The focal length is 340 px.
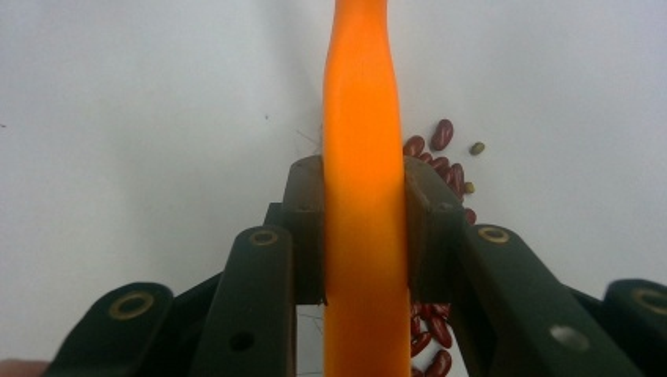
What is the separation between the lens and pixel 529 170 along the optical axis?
0.161 m

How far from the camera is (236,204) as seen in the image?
161mm

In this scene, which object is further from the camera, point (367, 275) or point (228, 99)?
point (228, 99)

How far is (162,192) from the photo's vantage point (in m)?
0.163

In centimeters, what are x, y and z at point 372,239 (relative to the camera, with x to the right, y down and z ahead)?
(1.0, 1.3, 8.5)

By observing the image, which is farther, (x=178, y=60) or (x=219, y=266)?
(x=178, y=60)

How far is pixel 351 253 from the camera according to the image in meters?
0.085

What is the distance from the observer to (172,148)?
0.167 m

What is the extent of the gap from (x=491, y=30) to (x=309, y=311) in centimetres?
16.5

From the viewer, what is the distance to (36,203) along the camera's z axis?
0.537 ft

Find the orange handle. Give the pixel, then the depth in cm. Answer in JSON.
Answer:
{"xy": [362, 157], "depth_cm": 8.5}

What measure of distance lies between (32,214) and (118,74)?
0.080 meters

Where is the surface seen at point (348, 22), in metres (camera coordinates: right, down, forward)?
(0.004, -0.039, 0.079)

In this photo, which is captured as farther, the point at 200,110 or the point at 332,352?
the point at 200,110

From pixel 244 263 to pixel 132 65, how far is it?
0.162m

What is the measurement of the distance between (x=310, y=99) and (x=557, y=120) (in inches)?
4.76

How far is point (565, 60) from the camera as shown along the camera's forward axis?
171mm

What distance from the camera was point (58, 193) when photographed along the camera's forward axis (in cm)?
16.4
